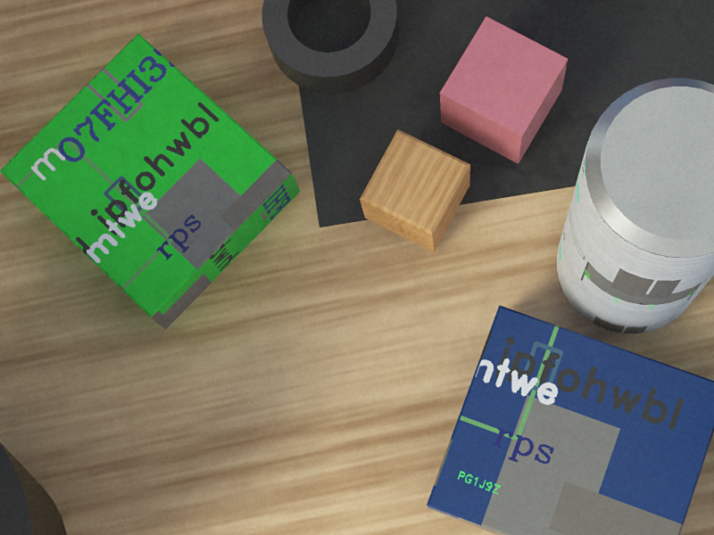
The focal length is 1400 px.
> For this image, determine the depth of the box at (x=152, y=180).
The camera is 51.6 centimeters from the box at (x=152, y=180).
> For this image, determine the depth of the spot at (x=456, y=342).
The camera is 52.2 centimeters from the spot at (x=456, y=342).
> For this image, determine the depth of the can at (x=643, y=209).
The camera is 39.1 centimeters from the can at (x=643, y=209).
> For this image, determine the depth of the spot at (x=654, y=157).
The camera is 39.3 centimeters from the spot at (x=654, y=157).
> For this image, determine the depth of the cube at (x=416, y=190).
The camera is 50.3 centimeters from the cube at (x=416, y=190).
